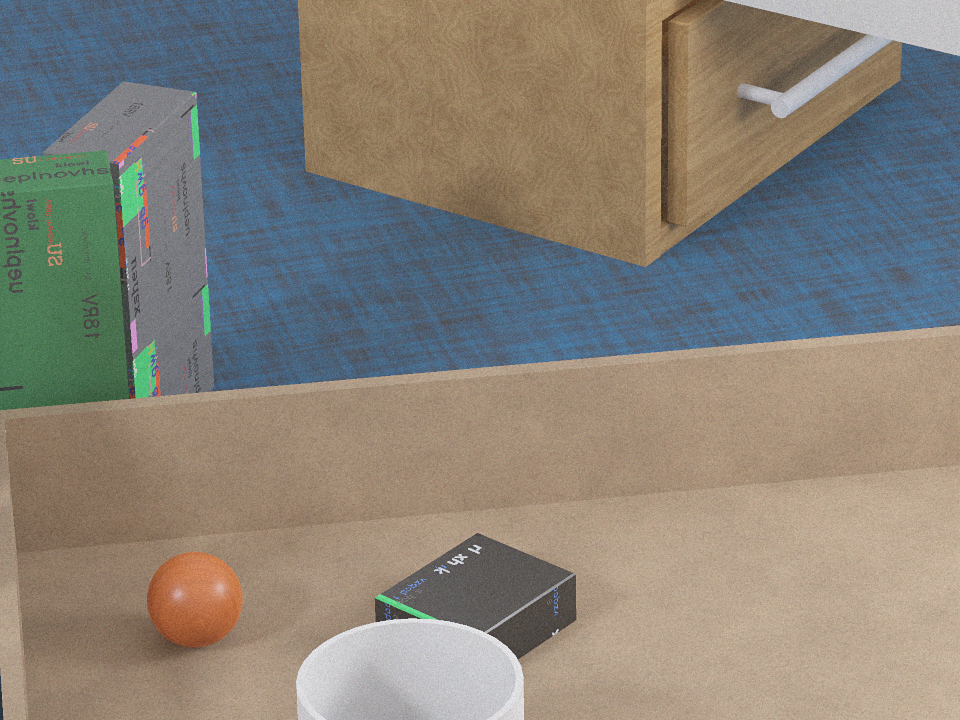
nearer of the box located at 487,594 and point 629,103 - the box located at 487,594
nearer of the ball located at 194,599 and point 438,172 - the ball located at 194,599
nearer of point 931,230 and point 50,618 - point 50,618
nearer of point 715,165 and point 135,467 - point 135,467
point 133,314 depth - 1.75 meters
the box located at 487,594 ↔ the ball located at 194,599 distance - 0.13 meters
